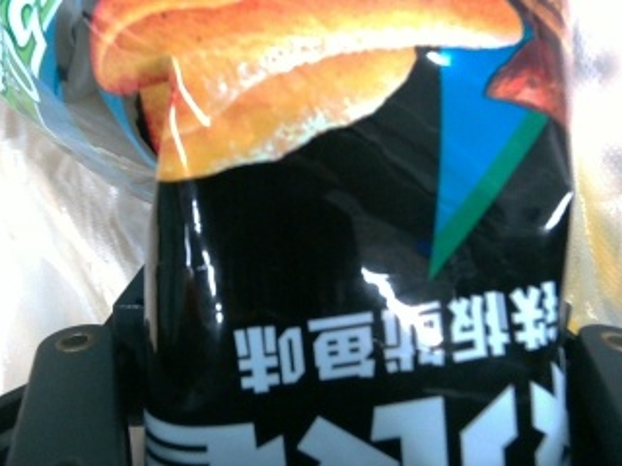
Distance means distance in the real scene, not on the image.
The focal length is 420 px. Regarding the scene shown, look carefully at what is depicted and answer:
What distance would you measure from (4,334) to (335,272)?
13.7 cm

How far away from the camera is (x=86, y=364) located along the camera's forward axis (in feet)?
0.220

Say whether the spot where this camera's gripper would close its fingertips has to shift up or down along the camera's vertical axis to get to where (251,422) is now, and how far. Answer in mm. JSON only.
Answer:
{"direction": "down", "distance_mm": 17}

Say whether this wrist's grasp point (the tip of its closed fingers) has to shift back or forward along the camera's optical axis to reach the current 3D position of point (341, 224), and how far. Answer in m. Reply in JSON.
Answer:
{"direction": "back", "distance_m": 0.057}

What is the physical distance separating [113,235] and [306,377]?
0.119 metres

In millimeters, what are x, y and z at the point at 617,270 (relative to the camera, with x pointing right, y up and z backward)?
(113, -14, -162)

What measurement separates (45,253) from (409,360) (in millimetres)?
137

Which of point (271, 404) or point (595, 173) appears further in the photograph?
point (595, 173)

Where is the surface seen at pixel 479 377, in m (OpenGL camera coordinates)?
(0.023, -0.020, -0.059)

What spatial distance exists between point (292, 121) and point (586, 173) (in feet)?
0.490

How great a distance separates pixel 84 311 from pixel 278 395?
113 millimetres

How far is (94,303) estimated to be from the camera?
0.468ft

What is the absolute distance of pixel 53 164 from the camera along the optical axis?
0.147 meters

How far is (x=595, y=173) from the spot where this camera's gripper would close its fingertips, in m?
0.115

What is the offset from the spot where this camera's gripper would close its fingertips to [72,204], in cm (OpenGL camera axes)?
(-8.8, 1.9, -3.4)

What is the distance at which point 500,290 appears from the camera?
0.058 m

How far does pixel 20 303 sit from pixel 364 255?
5.37 inches

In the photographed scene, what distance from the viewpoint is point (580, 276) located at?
0.546ft

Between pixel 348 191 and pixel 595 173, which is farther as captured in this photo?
pixel 595 173

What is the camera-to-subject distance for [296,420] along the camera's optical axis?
56 mm

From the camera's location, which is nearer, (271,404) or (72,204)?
(271,404)

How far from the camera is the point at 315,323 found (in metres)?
0.055

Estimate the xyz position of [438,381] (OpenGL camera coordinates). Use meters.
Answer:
(0.017, -0.020, -0.058)

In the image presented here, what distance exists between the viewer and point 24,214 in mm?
142

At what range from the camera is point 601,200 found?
0.524ft
